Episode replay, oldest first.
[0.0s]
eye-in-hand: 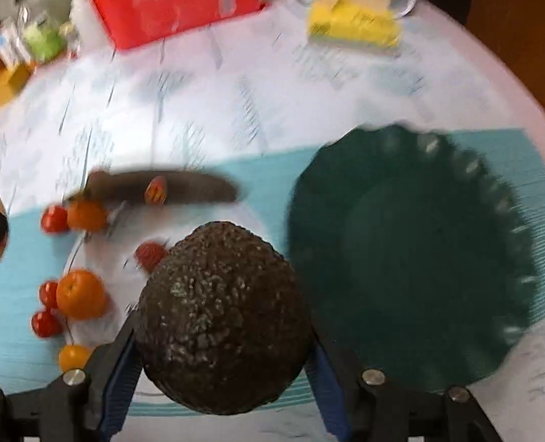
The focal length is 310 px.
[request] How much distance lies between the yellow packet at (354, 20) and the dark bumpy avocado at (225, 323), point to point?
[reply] Approximately 43.5 cm.
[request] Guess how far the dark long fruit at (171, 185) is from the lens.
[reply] Close to 25.9 cm.
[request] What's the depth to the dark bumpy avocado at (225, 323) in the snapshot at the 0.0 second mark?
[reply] 7.9 cm or so.
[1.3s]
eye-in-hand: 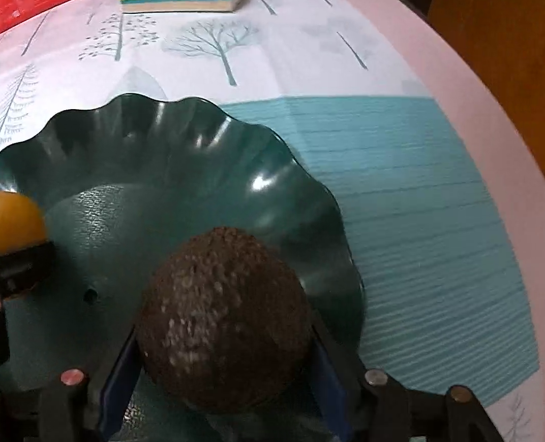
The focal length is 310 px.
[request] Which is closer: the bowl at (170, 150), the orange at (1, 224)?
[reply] the orange
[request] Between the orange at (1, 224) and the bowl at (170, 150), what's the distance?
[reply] Just about 9.9 cm.
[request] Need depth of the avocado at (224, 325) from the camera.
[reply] It's about 7.9 cm away.
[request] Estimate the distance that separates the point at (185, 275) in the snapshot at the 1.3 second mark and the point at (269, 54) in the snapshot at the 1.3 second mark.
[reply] About 22.0 cm apart.
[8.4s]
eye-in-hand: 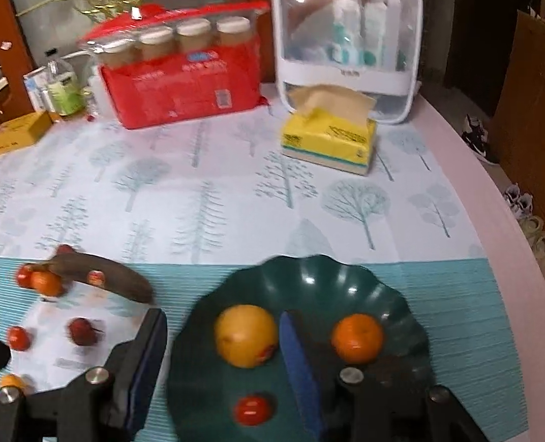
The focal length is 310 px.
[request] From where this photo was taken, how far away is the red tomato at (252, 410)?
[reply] It's 21.1 cm away.
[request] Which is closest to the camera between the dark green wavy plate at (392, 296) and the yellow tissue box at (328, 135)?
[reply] the dark green wavy plate
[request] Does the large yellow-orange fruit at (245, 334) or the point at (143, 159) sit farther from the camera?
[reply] The point at (143, 159), it's more distant.
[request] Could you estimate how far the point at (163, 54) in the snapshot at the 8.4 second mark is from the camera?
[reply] The camera is 45.3 cm from the point at (163, 54) in the snapshot at the 8.4 second mark.
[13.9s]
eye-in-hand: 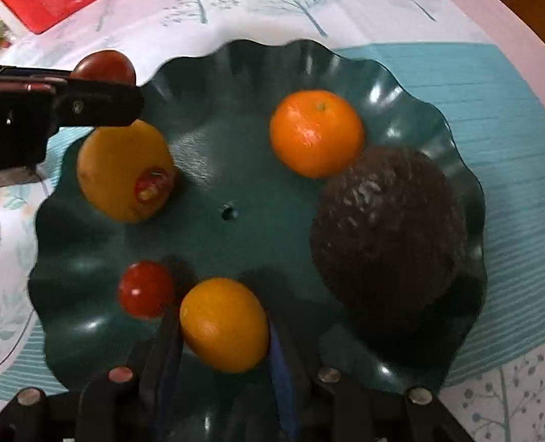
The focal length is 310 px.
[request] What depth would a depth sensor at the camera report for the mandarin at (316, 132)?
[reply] It's 13.3 cm away.
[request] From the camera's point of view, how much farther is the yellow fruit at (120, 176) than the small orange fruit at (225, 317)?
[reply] The yellow fruit at (120, 176) is 2.9 cm farther back.
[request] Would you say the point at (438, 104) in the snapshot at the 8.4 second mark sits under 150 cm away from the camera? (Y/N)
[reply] N
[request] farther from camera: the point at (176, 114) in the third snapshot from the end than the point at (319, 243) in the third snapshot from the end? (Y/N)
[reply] Y
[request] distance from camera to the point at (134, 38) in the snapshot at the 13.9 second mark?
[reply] Roughly 26.2 cm from the viewpoint.
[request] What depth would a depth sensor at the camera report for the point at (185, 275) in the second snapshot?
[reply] It's roughly 8.5 cm from the lens.
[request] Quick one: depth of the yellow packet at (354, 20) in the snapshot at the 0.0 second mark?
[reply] Close to 35.8 cm.
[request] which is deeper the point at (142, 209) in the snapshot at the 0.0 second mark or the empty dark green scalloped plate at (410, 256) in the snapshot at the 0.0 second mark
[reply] Farther: the point at (142, 209) in the snapshot at the 0.0 second mark
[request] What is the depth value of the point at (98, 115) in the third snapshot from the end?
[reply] I'd say 16.0 cm.
